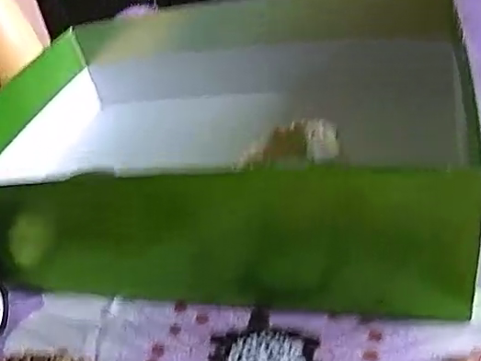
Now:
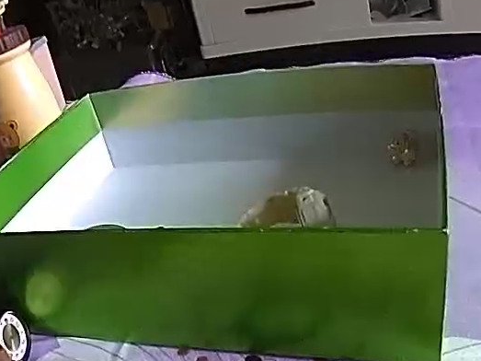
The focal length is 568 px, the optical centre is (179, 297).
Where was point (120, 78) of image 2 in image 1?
[107, 12]
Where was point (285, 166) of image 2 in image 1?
[290, 99]
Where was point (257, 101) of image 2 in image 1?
[256, 30]
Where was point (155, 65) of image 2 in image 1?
[146, 1]
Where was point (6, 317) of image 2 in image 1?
out of view
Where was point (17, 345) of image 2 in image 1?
out of view
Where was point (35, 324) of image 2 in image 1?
[18, 281]
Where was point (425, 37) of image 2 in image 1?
out of view
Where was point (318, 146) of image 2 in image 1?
[324, 78]
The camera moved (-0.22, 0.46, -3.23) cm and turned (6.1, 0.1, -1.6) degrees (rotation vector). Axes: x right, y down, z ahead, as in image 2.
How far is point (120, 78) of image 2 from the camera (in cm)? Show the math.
Same point in image 1: (107, 12)
Lens distortion: too large to triangulate
Depth ≈ 180.8 cm
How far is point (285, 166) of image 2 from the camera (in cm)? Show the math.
Same point in image 1: (290, 99)
Lens distortion: too large to triangulate
Depth ≈ 41.1 cm
